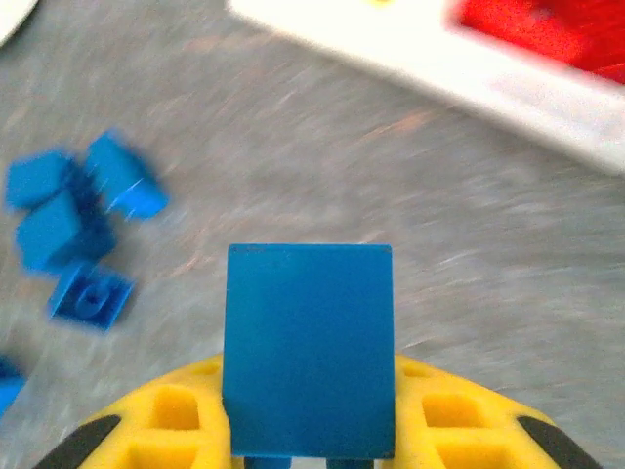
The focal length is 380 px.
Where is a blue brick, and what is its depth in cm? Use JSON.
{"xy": [131, 190], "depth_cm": 21.7}
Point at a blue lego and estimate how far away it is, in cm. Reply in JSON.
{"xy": [309, 390], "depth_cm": 6.8}
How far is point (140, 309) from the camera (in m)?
0.228
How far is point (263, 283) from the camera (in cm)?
7.2
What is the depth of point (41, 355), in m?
0.233
